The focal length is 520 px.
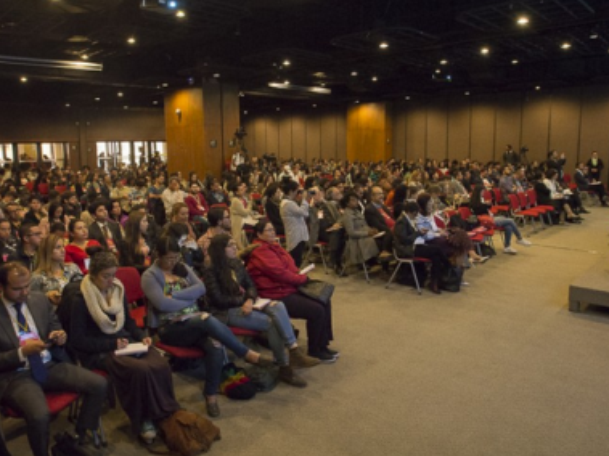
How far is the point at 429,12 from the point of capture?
10.2 meters

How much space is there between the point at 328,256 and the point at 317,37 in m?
5.47

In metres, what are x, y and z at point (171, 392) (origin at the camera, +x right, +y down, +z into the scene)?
(-0.90, 1.11, 3.49)

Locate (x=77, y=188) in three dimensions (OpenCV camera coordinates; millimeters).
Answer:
(-5339, -925, 12102)

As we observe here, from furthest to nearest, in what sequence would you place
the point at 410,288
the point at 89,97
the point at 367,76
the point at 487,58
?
the point at 89,97
the point at 367,76
the point at 487,58
the point at 410,288

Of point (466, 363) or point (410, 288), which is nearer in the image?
point (466, 363)

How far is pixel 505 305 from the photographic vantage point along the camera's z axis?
6282 millimetres

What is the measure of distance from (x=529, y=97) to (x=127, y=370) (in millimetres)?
20499

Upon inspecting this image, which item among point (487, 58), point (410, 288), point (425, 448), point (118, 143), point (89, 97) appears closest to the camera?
point (425, 448)

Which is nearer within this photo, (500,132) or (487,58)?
(487,58)

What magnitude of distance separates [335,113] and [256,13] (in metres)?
15.6

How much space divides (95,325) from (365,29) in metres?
8.60

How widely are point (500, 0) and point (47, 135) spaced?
20.1m

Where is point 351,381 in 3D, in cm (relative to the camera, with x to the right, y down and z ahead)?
(38, 127, 433)

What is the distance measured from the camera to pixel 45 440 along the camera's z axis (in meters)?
2.94

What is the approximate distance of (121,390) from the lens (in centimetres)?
340

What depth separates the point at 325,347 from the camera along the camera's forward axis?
15.5ft

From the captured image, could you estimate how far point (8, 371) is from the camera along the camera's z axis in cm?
309

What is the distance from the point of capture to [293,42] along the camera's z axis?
11850 mm

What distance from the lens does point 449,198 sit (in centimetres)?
1071

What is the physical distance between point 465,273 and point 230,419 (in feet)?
16.4

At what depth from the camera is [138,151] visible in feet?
87.7

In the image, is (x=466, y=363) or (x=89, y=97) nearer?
(x=466, y=363)
